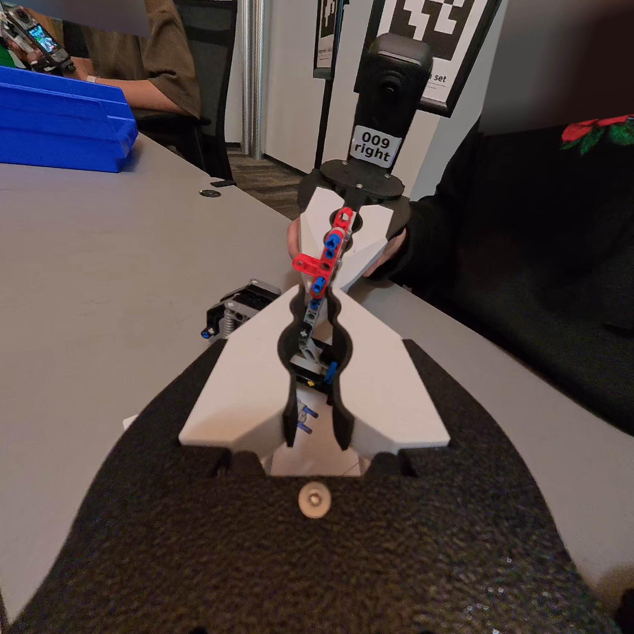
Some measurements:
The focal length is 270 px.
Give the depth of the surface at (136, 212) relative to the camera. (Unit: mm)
The surface at (136, 212) lies at roughly 365 mm from the camera.

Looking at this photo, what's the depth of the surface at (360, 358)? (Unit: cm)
The surface at (360, 358) sits 8.8 cm from the camera.

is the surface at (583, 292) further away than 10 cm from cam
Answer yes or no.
yes

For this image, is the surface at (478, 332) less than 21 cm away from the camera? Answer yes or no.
no

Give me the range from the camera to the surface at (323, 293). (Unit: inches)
The camera sees the surface at (323, 293) at a depth of 5.3 in.

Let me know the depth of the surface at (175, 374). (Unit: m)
Looking through the camera, the surface at (175, 374) is about 0.195 m away.

